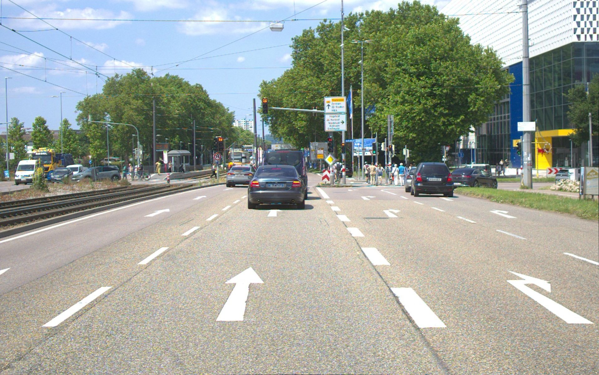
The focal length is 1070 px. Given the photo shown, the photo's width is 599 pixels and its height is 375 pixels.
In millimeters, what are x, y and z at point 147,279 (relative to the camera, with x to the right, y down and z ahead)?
(-1912, 1212, 13598)

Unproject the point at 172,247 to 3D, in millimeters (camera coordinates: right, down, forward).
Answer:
(-2149, 1080, 18364)

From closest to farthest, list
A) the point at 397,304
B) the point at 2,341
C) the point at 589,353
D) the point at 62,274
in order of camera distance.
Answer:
1. the point at 589,353
2. the point at 2,341
3. the point at 397,304
4. the point at 62,274

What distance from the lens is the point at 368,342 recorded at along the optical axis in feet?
29.3

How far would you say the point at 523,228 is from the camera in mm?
24911

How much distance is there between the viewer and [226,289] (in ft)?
41.1

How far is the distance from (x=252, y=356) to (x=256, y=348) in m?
0.33

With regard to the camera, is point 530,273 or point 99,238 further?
point 99,238

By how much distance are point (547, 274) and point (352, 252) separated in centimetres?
397

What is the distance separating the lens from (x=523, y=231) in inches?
928

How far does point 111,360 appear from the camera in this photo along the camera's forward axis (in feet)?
26.8

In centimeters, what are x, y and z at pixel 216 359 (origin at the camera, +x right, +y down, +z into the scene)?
(-61, 133, 813)

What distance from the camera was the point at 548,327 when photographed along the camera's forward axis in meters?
9.74

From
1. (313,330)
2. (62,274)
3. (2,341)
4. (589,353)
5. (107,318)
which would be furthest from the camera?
(62,274)

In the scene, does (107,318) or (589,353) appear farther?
(107,318)

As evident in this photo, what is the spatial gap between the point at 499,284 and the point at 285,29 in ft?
130

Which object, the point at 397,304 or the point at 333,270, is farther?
the point at 333,270

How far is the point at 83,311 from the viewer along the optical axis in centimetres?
1068

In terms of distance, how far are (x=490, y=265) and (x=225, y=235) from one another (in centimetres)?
755

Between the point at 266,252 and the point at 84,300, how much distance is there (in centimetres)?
629

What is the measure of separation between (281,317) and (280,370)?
2.54 meters

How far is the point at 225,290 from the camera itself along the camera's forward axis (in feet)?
41.2

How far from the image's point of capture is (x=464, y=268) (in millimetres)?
15097
